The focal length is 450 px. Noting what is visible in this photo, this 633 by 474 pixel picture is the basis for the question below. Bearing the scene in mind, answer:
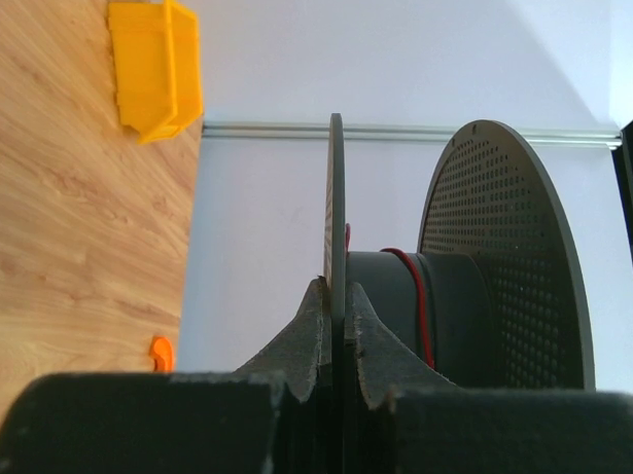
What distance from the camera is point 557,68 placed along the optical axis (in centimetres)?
79.6

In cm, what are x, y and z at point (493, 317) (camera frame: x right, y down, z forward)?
(6.8, 3.1, 16.6)

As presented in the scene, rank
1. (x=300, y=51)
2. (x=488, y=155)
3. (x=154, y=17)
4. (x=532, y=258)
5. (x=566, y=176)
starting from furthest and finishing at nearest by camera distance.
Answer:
(x=566, y=176) > (x=300, y=51) > (x=154, y=17) > (x=488, y=155) > (x=532, y=258)

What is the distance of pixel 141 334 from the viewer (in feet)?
2.231

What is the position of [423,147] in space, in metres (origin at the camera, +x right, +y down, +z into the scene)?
(0.249, -0.207, 1.018)

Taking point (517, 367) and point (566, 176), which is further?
point (566, 176)

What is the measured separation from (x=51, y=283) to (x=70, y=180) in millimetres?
112

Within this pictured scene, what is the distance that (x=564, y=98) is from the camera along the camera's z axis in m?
0.878

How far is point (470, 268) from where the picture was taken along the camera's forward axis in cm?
18.2

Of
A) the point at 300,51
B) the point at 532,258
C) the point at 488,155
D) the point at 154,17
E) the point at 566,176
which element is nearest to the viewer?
the point at 532,258

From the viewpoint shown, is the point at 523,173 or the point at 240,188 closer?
the point at 523,173

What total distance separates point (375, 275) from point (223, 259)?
2.633 ft

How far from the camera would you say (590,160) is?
3.257 ft

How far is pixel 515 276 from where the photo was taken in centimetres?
15.3

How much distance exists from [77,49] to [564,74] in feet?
2.618

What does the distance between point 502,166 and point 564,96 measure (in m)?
0.873

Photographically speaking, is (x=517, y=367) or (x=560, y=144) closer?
(x=517, y=367)

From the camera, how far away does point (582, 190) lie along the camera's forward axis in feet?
3.198

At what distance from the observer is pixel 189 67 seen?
666 millimetres

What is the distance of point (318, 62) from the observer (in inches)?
31.93

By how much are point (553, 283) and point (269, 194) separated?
35.07 inches

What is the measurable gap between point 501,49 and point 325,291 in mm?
784

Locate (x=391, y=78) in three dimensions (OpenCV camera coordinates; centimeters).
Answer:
(14.6, -30.6, 85.1)
